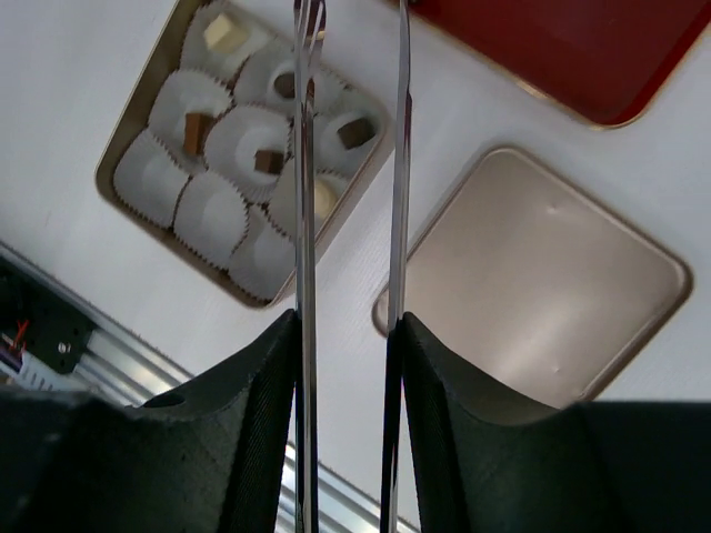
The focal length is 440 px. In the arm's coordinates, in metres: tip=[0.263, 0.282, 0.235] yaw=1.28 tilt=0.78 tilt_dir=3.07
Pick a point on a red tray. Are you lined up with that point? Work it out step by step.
Red tray: at (601, 56)
Spot straight below the gripper: (408, 257)
Offset right in the image ≈ 0.137 m
Offset up in the image ≈ 0.150 m
Image right, in the arm's axes = (cos(yaw), sin(yaw)) = (cos(1.28), sin(1.28)) = (0.287, 0.958)
Image up, in the arm's axes = (-sin(yaw), cos(yaw)) = (-0.958, 0.287)
Move = offset right × image right + offset up × image up = 0.137 × (0.287, 0.958) + 0.150 × (-0.958, 0.287) = (-0.104, 0.174) m
New position = tip + move = (0.263, 0.282) + (-0.104, 0.174) = (0.159, 0.456) m
Length of the move = √((-0.104)² + 0.174²) = 0.203 m
Lined up (within 0.02 m)? 0.203 ≥ 0.02, so no
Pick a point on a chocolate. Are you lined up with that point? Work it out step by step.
Chocolate: at (357, 132)
Spot straight below the gripper: (408, 257)
Offset right in the image ≈ -0.040 m
Offset up in the image ≈ 0.098 m
Image right, in the arm's axes = (cos(yaw), sin(yaw)) = (cos(1.28), sin(1.28)) = (0.287, 0.958)
Image up, in the arm's axes = (-sin(yaw), cos(yaw)) = (-0.958, 0.287)
Move = offset right × image right + offset up × image up = -0.040 × (0.287, 0.958) + 0.098 × (-0.958, 0.287) = (-0.105, -0.010) m
New position = tip + move = (0.263, 0.282) + (-0.105, -0.010) = (0.158, 0.272) m
Length of the move = √((-0.105)² + (-0.010)²) = 0.105 m
Lined up (within 0.02 m)? 0.105 ≥ 0.02, so no
